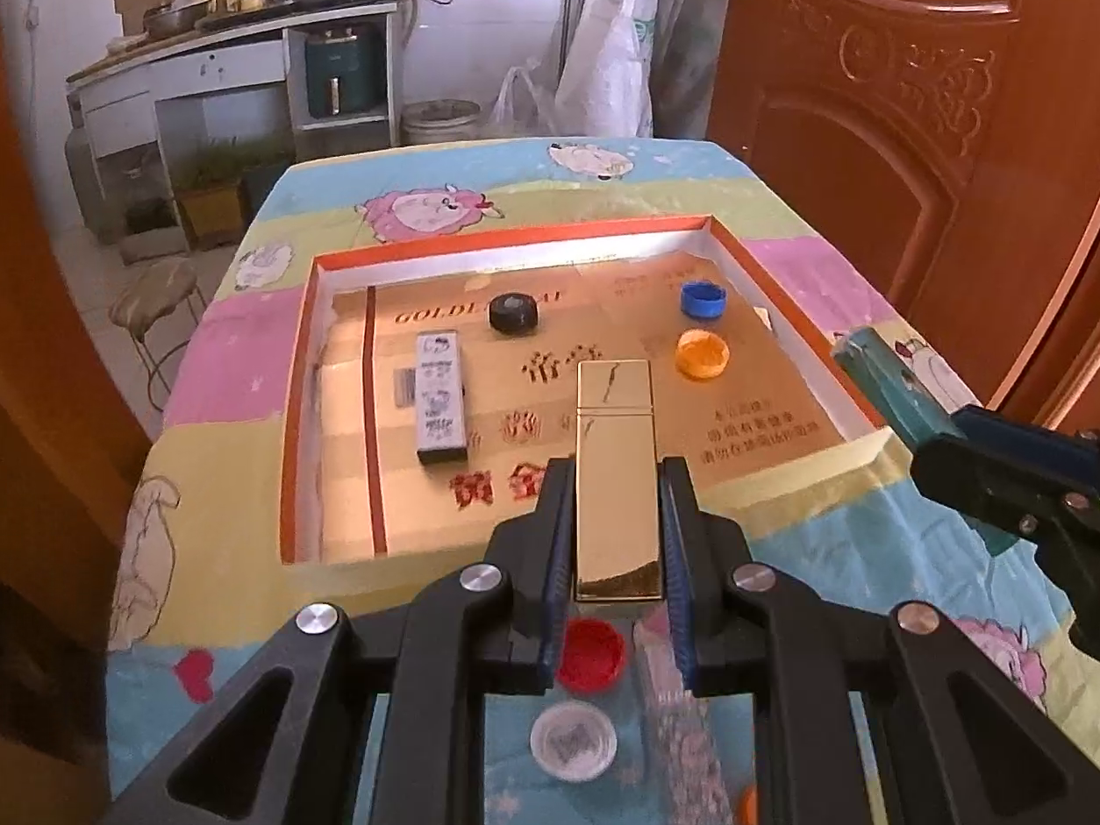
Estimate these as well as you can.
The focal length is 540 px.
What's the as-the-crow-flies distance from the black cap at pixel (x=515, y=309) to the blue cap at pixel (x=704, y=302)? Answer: Approximately 11.8 cm
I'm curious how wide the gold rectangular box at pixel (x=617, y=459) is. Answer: Approximately 1.7 cm
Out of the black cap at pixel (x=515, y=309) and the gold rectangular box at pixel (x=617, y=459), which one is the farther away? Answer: The black cap
